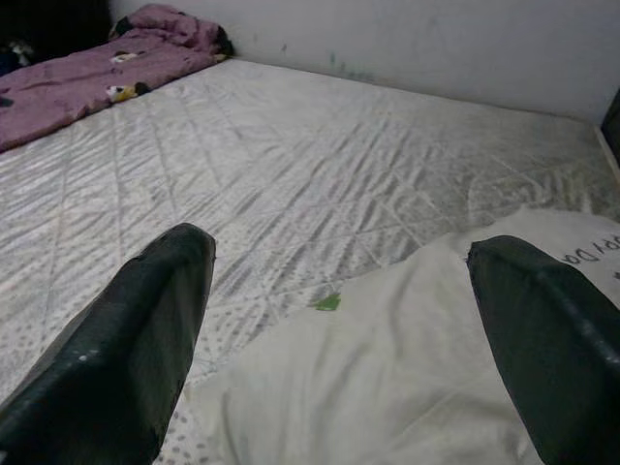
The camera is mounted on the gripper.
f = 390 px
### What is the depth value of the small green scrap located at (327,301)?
The depth of the small green scrap located at (327,301) is 43.0cm.

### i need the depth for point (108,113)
The distance between the lens and point (108,113) is 107.0cm.

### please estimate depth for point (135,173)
Point (135,173) lies at roughly 83.1cm from the camera.

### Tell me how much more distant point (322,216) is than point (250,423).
Measured from the camera, point (322,216) sits behind point (250,423) by 39.0cm.

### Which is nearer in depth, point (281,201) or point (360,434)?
Comparing point (281,201) and point (360,434), the smaller distance from the camera belongs to point (360,434).

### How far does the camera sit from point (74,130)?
The distance from the camera to point (74,130) is 98.5cm.

